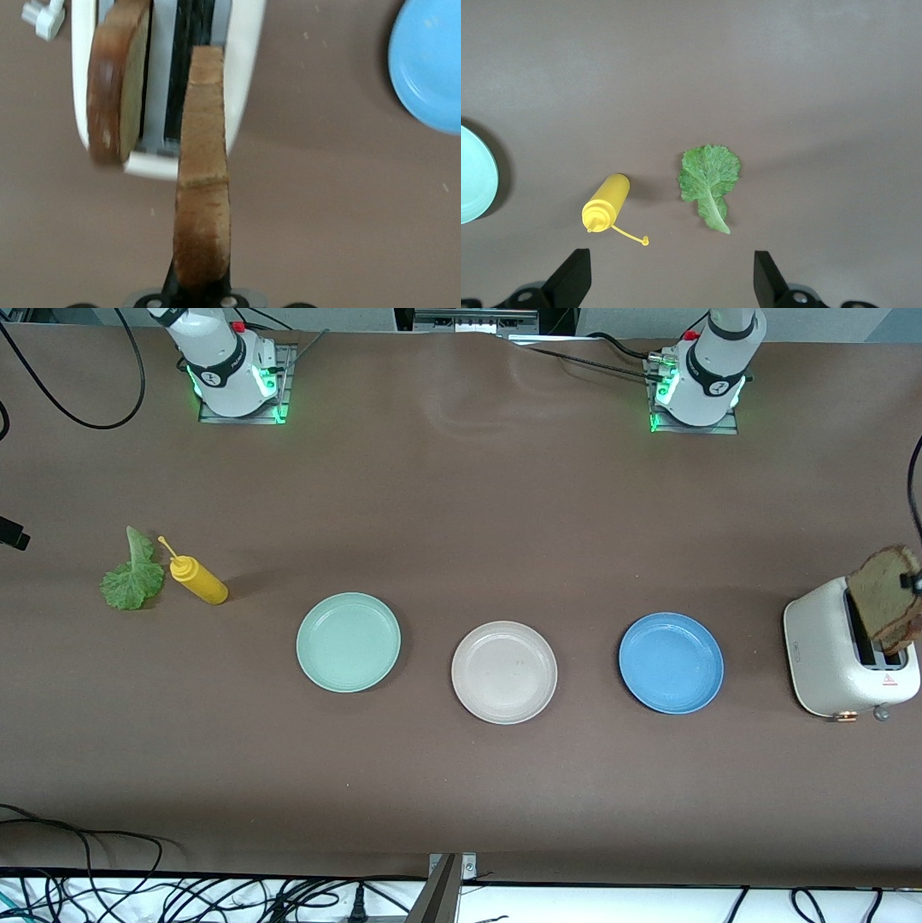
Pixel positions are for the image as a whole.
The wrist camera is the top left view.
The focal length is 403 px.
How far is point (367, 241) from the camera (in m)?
0.55
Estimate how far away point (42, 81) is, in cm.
46.4
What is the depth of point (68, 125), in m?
0.49
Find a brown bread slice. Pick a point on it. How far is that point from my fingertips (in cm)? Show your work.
Where the fingertips would meet: pixel (200, 271), depth ≈ 16.4 cm
Brown bread slice: pixel (202, 177), depth ≈ 12.8 cm
Ahead = object depth − fingertip depth = 12.8 − 16.4 = -3.6 cm
Right of the fingertips ≈ 0.3 cm
Down from the fingertips ≈ -4.4 cm
Total distance = √(ahead² + right² + down²) = √((-3.6)² + 0.3² + (-4.4)²) = 5.7 cm
